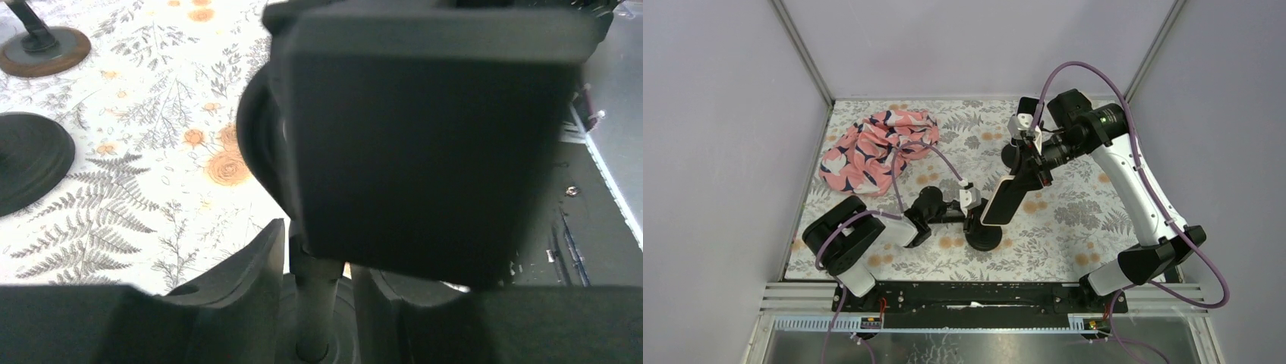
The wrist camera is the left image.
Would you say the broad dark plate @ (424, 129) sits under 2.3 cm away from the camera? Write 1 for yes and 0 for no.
0
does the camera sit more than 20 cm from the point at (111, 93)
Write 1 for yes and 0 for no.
1
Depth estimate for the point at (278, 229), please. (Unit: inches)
roughly 5.0 in
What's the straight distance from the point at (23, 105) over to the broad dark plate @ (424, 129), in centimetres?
roughly 43.5 cm
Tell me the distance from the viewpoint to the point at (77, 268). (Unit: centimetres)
roughly 23.9 cm
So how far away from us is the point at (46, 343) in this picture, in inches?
roughly 1.2 in
